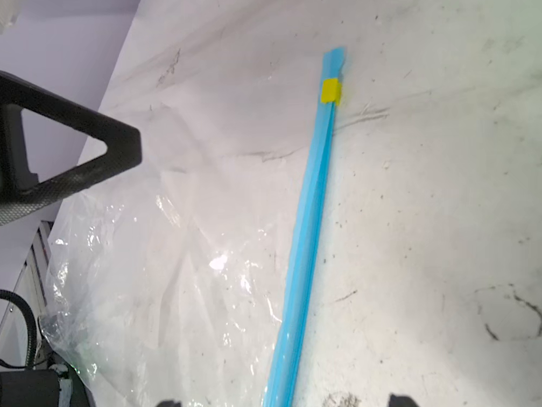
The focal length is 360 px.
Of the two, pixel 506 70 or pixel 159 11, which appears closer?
pixel 506 70

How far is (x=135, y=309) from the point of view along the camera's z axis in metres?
0.333

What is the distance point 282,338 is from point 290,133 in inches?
4.77

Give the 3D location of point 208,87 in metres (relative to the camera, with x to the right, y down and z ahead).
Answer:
(-0.056, -0.098, 0.330)

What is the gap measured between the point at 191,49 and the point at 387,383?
33.1cm

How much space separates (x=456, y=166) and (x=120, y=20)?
0.548 m

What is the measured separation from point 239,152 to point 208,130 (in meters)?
0.052

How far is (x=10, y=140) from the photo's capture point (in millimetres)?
166

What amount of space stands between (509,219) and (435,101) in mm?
64

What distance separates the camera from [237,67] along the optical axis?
306 millimetres

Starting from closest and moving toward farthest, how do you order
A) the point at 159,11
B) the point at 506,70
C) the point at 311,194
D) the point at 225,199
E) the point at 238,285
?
the point at 506,70, the point at 311,194, the point at 238,285, the point at 225,199, the point at 159,11

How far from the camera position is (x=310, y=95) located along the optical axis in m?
0.238

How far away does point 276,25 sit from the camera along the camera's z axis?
0.920 feet

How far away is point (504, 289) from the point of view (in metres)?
0.139

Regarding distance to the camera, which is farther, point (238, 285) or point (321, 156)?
point (238, 285)

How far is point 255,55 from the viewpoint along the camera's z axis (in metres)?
0.291

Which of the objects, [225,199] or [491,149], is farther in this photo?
[225,199]

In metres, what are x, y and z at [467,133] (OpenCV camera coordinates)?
(0.089, -0.029, 0.163)

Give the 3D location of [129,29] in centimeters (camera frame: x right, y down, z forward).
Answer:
(-21.4, -24.7, 56.0)

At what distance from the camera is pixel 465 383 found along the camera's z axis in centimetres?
14.1

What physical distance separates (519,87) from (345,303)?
12.1 centimetres

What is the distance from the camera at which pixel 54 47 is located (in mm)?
519

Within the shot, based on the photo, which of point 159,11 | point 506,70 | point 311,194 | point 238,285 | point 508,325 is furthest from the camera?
point 159,11
